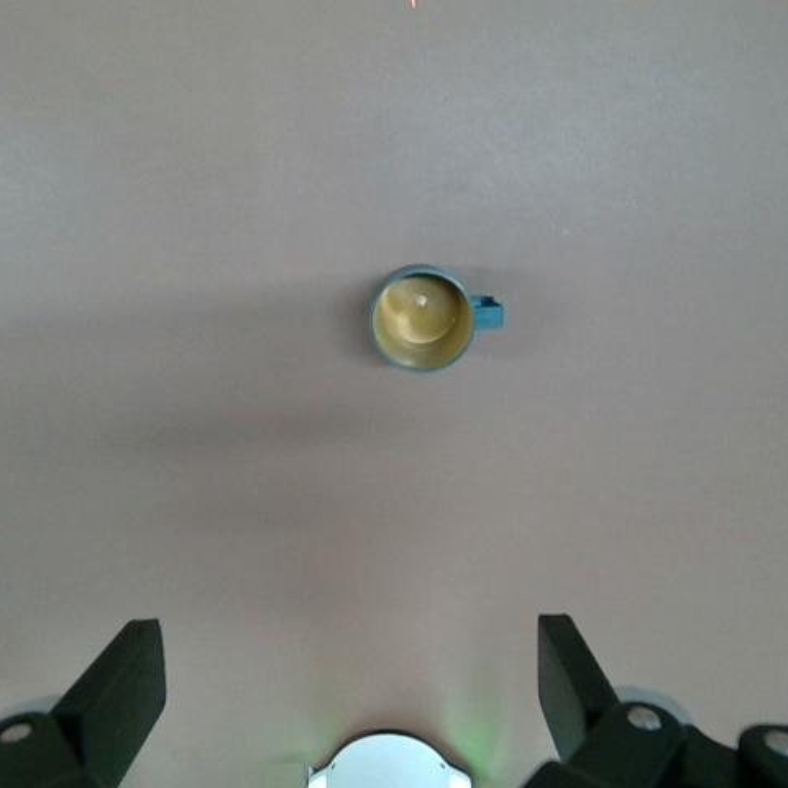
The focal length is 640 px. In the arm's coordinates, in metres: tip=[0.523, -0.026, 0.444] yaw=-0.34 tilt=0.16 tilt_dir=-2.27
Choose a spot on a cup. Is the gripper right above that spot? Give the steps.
Cup: pixel (427, 319)
Spot straight below the gripper: (402, 339)
Error right in the picture: about 0.022 m
Error up in the picture: about 0.017 m
Picture right, in the arm's axes = (cos(yaw), sin(yaw)) = (cos(-0.34), sin(-0.34)) = (0.943, -0.333)
Picture up, in the arm's axes = (-sin(yaw), cos(yaw)) = (0.333, 0.943)
Move = error right * picture right + error up * picture up = 0.022 * (0.943, -0.333) + 0.017 * (0.333, 0.943) = (0.026, 0.009) m
Target = tip + move = (0.523, -0.026) + (0.026, 0.009) = (0.549, -0.017) m
Distance to move = sqrt(0.026^2 + 0.009^2) = 0.028 m
Lined up (within 0.02 m)? 0.028 >= 0.02, so no
